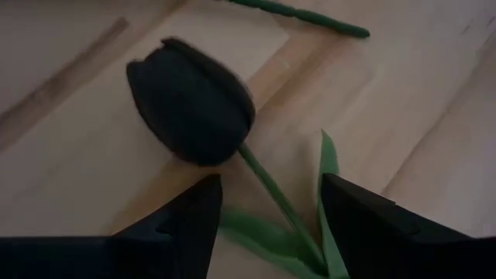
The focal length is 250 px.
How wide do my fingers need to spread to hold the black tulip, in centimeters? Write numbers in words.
Four centimetres
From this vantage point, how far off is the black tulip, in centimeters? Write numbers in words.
Eight centimetres
